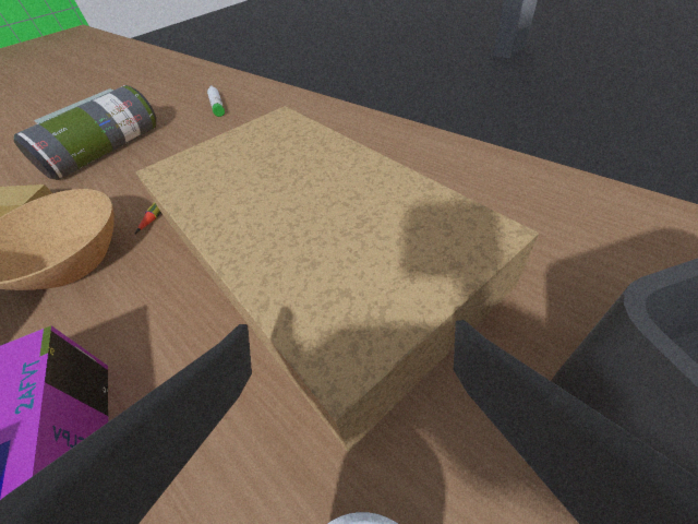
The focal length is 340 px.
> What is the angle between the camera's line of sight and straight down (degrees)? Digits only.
42
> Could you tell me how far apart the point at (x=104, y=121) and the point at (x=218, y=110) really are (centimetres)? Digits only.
12.7
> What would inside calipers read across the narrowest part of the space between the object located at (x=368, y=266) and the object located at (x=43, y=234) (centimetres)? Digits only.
2.8
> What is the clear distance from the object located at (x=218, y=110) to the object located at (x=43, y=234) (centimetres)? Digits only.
20.1
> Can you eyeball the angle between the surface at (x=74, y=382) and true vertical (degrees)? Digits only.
0
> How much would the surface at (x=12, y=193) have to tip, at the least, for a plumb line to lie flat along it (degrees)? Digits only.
90
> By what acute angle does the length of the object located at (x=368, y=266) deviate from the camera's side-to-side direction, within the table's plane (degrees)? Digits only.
49
